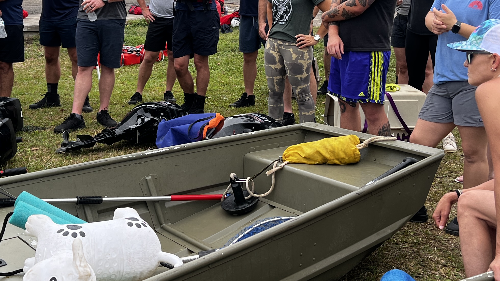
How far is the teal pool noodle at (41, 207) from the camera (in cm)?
341.6
